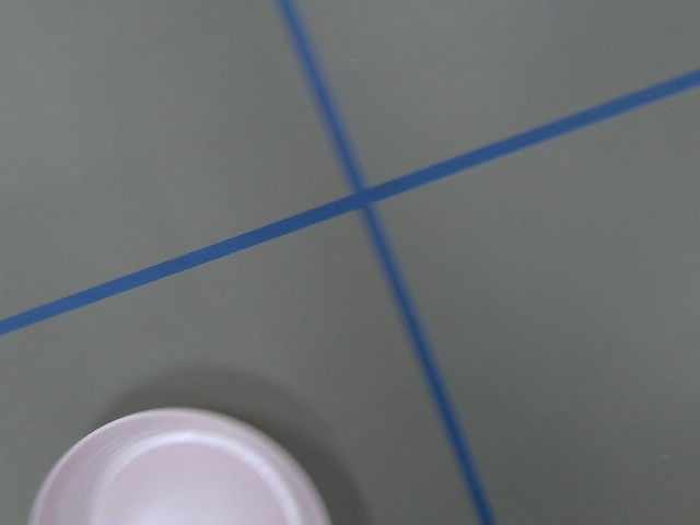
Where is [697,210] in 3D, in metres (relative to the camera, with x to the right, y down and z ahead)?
(0.232, -0.036, 0.337)

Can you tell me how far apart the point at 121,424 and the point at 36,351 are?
8.9cm

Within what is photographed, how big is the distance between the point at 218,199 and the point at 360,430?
0.185m

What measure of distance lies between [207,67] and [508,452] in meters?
0.331

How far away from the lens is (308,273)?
1.133 ft

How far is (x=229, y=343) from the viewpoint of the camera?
348 mm

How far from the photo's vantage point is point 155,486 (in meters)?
0.347

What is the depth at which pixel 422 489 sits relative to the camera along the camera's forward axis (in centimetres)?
34.4

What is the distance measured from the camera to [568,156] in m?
0.337

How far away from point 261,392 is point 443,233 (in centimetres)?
16.4

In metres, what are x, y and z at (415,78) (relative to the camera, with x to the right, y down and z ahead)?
(0.044, -0.125, 0.341)

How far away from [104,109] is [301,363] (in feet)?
0.725

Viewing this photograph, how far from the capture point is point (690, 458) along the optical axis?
1.106 feet

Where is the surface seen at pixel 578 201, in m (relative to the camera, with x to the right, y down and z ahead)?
(0.152, -0.042, 0.338)

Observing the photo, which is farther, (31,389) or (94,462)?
(31,389)

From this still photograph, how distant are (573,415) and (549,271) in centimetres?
9.7

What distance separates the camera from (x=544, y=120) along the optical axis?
338 mm

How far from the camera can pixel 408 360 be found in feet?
1.126

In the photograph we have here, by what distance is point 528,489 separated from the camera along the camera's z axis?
1.121ft
